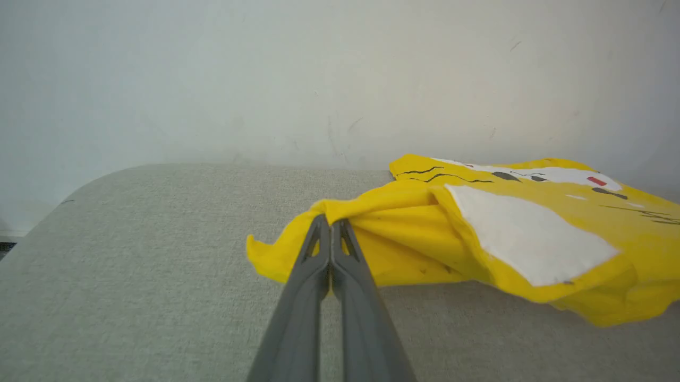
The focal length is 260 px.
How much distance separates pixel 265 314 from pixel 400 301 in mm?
91

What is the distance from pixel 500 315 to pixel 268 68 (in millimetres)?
365

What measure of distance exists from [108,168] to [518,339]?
0.626m

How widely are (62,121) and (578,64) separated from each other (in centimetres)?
77.9

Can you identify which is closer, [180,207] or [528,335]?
[528,335]

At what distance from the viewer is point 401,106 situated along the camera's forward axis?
0.384m

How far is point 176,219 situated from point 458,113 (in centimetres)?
38.9

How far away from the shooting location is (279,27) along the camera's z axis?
1.045 feet

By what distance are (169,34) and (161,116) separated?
0.423 ft

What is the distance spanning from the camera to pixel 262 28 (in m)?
0.320

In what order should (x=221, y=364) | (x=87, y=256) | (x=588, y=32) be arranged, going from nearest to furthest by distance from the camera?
(x=221, y=364), (x=87, y=256), (x=588, y=32)

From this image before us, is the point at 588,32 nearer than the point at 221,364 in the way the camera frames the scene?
No

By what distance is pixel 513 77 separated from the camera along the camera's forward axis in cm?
35.4

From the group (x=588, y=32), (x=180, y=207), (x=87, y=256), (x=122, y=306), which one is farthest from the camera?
(x=588, y=32)

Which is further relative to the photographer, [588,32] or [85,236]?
[588,32]

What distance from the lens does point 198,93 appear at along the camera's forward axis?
374 mm

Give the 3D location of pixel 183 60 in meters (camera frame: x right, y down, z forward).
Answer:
(-0.206, -0.166, 0.345)

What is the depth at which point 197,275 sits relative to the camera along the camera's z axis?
0.193 m

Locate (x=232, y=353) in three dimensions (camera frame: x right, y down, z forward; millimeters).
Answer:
(-61, 99, 151)

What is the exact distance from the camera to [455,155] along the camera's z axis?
1.441 feet

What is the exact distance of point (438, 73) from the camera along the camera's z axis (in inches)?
13.88

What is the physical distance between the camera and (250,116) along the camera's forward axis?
0.398 metres

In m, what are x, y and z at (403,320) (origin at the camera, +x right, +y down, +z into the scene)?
(0.043, 0.088, 0.167)
